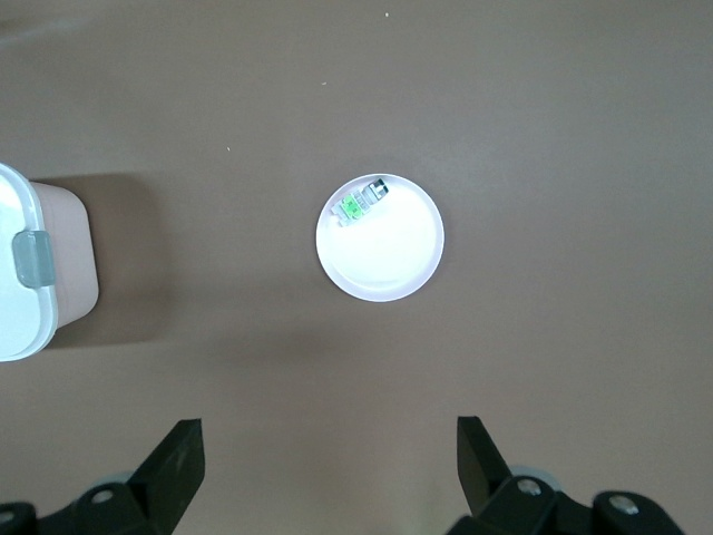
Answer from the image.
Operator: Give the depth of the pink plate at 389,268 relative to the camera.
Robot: 64.3 cm
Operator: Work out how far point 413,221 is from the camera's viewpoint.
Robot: 63.5 cm
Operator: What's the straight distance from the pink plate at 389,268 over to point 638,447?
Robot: 48.8 cm
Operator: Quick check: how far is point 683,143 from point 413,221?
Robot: 40.5 cm
